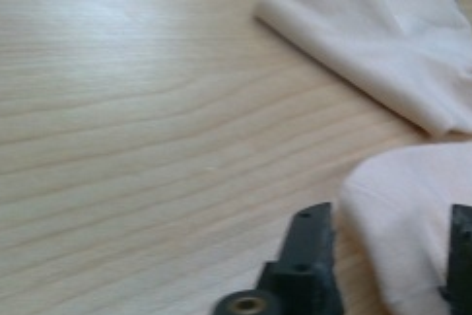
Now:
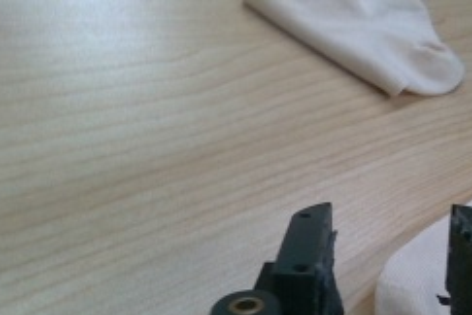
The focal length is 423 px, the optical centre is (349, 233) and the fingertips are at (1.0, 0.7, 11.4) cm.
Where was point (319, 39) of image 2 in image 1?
[346, 65]
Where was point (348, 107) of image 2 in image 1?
[380, 149]
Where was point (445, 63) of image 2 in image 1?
out of view
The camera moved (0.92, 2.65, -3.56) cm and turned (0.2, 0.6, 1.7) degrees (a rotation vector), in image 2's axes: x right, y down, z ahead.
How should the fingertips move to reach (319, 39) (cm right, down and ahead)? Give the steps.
Match in image 1: (346, 65)
Lens distortion: small
Without the rotation = (346, 65) rotated by (-0.2, -0.6, -1.7) degrees = (337, 67)
Shift in y = 67 - 39 = 28 px
Pixels from centre = 67 - 233 = -166 px
Depth = (focal length × move down - pixels from centre × move ahead) / shift = (423 × 2.65 - (-166) × (-3.56)) / 28 = (1120.95 - 590.96) / 28 = 529.99 / 28 = 18.9 cm
Right of the camera = (x - centre x) × depth / focal length = (319 - 349) × 18.9 / 423 = -1.3 cm
Down from the camera = (y - centre y) × depth / focal length = (39 - 233) × 18.9 / 423 = -8.7 cm
Offset = (right, down, depth) - fingertips = (-1.3, -8.7, 18.9) - (1.0, 0.7, 11.4) = (-2.3, -9.4, 7.5) cm
Between the fingers? no
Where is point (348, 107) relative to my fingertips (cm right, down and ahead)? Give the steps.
Match in image 1: (380, 149)
Lens distortion: small
Without the rotation = (380, 149) rotated by (-0.2, -0.6, -1.7) degrees = (373, 150)
Shift in y = 150 - 107 = 43 px
Pixels from centre = 150 - 233 = -83 px
Depth = (focal length × move down - pixels from centre × move ahead) / shift = (423 × 2.65 - (-83) × (-3.56)) / 43 = (1120.95 - 295.48) / 43 = 825.47 / 43 = 19.2 cm
Right of the camera = (x - centre x) × depth / focal length = (348 - 349) × 19.2 / 423 = 0.0 cm
Down from the camera = (y - centre y) × depth / focal length = (107 - 233) × 19.2 / 423 = -5.7 cm
Offset = (right, down, depth) - fingertips = (0.0, -5.7, 19.2) - (1.0, 0.7, 11.4) = (-1.0, -6.4, 7.8) cm
Between the fingers? no
